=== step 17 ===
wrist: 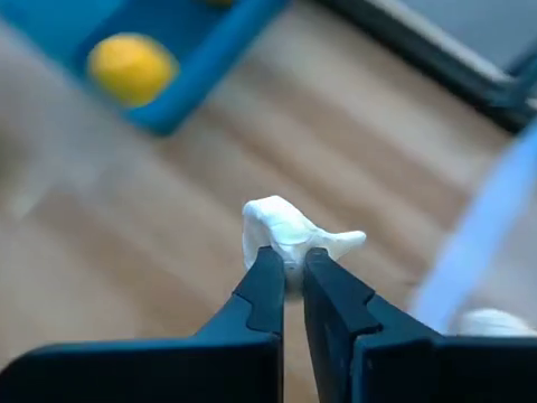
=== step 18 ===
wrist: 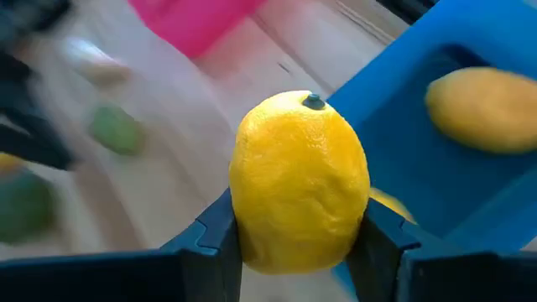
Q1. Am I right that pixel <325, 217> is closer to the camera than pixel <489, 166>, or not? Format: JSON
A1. {"answer": true}

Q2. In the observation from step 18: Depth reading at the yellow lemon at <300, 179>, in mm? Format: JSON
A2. {"answer_mm": 74}

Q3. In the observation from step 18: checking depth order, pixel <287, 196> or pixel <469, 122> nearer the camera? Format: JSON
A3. {"answer": "pixel <287, 196>"}

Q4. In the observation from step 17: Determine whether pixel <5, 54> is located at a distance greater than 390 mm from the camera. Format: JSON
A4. {"answer": false}

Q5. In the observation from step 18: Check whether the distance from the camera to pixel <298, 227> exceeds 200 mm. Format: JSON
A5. {"answer": false}

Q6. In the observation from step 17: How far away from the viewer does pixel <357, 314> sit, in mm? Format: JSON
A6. {"answer_mm": 65}

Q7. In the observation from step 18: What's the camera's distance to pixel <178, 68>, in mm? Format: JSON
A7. {"answer_mm": 302}

